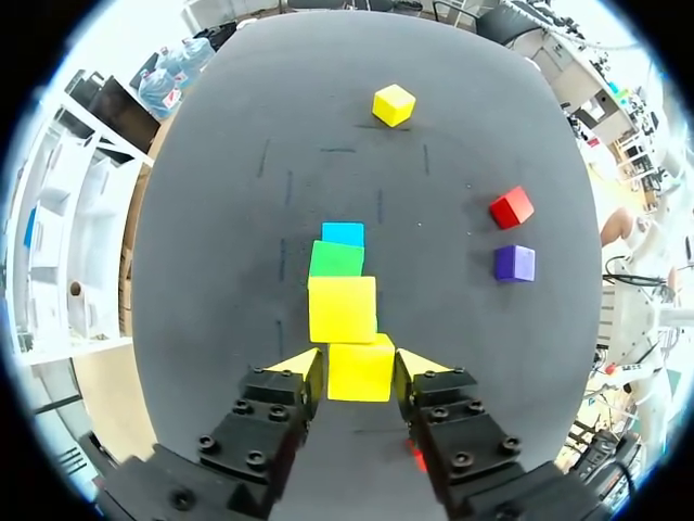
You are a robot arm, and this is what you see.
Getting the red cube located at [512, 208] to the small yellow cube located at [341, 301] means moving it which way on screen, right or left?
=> Left
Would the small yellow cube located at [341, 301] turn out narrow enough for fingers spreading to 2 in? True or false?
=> True
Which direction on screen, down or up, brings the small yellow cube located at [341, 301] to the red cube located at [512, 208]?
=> Up
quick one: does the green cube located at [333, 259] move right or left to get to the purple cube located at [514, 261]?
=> Right
